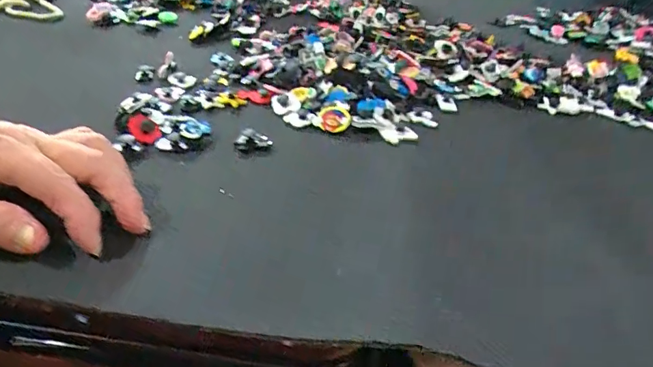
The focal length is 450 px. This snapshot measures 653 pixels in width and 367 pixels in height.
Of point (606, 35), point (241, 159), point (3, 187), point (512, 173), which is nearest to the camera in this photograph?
point (3, 187)

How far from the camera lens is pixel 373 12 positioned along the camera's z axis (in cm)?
67.3

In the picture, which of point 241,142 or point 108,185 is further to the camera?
point 241,142

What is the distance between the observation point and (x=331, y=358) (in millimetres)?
224

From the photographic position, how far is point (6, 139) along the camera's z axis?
23.8cm

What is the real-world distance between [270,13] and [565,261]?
0.527 metres

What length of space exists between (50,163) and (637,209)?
0.482 meters

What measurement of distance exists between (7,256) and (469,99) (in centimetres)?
42.3

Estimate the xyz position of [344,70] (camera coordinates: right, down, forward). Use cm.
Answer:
(1.7, -10.9, 43.6)

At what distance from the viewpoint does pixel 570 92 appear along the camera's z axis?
1.594 feet

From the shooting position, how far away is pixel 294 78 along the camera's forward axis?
459 mm

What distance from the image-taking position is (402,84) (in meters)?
0.461

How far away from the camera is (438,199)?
0.414 meters

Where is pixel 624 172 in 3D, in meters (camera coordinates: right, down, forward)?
(0.282, -0.011, 0.428)

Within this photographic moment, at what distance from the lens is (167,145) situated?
0.341 meters

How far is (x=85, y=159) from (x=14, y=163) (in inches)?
1.31

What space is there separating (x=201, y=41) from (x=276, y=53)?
0.110 m

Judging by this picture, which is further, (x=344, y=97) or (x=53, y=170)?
(x=344, y=97)

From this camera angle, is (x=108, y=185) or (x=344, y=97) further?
(x=344, y=97)

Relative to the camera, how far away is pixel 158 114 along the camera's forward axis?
38.0 cm

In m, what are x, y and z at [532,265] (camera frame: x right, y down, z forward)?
(0.207, 0.082, 0.453)

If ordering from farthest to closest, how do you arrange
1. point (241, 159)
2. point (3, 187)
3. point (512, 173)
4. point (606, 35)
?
point (606, 35), point (512, 173), point (241, 159), point (3, 187)

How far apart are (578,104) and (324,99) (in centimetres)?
27.3
